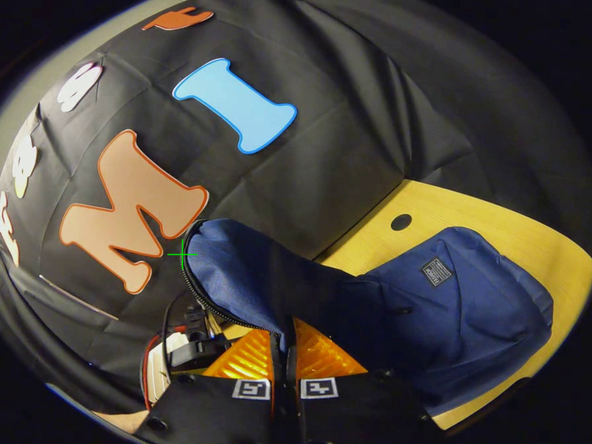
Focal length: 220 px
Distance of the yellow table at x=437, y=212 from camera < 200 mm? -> nope
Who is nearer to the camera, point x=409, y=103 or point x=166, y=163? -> point x=166, y=163
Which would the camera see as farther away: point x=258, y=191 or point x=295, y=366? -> point x=258, y=191
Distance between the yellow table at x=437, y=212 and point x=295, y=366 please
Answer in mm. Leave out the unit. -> 480
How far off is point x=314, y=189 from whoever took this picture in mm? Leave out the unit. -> 471
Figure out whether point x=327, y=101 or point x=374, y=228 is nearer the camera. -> point x=327, y=101
